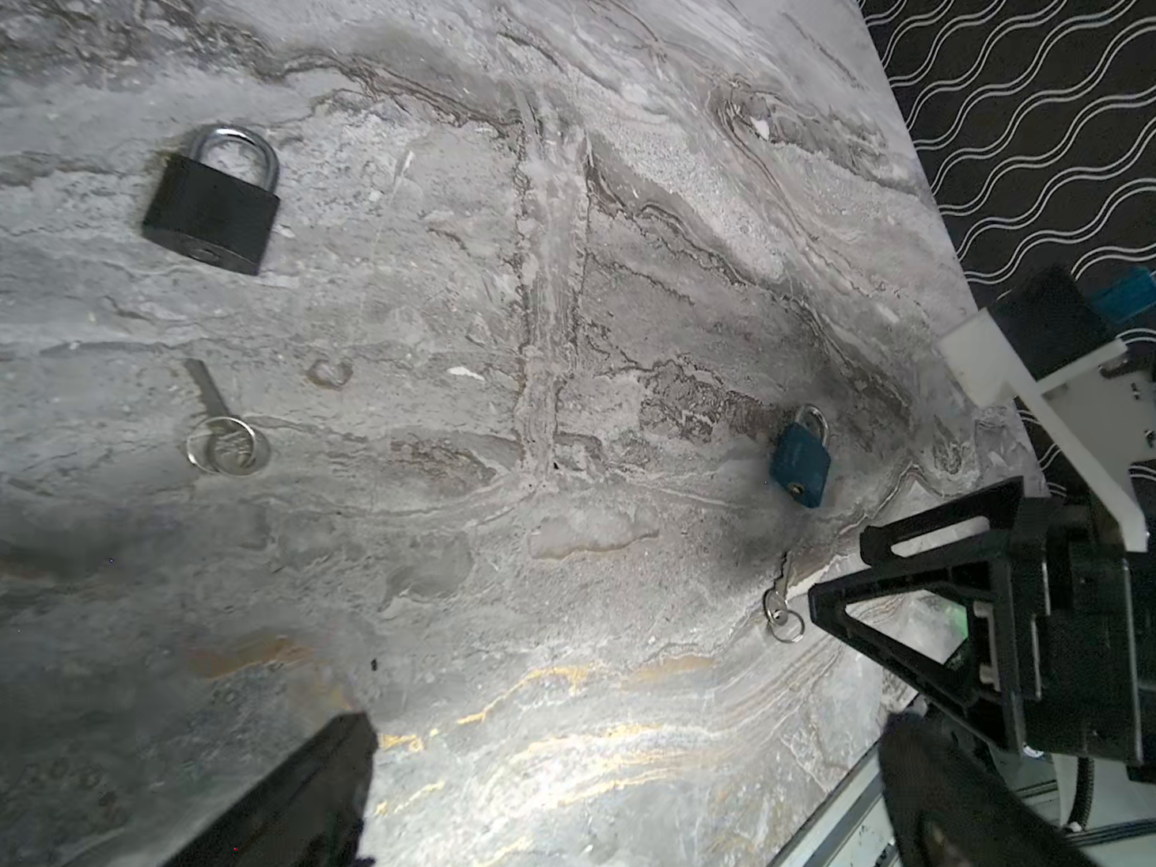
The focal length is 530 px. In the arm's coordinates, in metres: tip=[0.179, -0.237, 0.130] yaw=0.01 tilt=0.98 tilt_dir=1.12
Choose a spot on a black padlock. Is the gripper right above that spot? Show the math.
Black padlock: at (212, 212)
Spot straight below the gripper: (432, 712)
Gap right in the picture: about -0.096 m
Gap up in the picture: about 0.147 m
Picture right, in the arm's axes = (cos(yaw), sin(yaw)) = (cos(0.01), sin(0.01)) = (1.000, 0.010)
Picture up, in the arm's axes = (-sin(yaw), cos(yaw)) = (-0.010, 1.000)
Move = gap right * picture right + gap up * picture up = -0.096 * (1.000, 0.010) + 0.147 * (-0.010, 1.000) = (-0.097, 0.146) m
Goal = tip + move = (0.179, -0.237) + (-0.097, 0.146) = (0.082, -0.091) m
Distance to move = sqrt((-0.097)^2 + 0.146^2) = 0.175 m
Lined up (within 0.02 m)? 0.175 >= 0.02, so no
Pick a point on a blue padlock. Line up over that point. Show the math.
Blue padlock: at (803, 460)
Spot straight below the gripper: (432, 712)
Gap right in the picture: about 0.196 m
Gap up in the picture: about 0.120 m
Picture right, in the arm's axes = (cos(yaw), sin(yaw)) = (cos(0.01), sin(0.01)) = (1.000, 0.010)
Picture up, in the arm's axes = (-sin(yaw), cos(yaw)) = (-0.010, 1.000)
Move = gap right * picture right + gap up * picture up = 0.196 * (1.000, 0.010) + 0.120 * (-0.010, 1.000) = (0.195, 0.122) m
Goal = tip + move = (0.179, -0.237) + (0.195, 0.122) = (0.374, -0.115) m
Distance to move = sqrt(0.195^2 + 0.122^2) = 0.230 m
Lined up to begin with (within 0.02 m)? 0.230 >= 0.02, so no
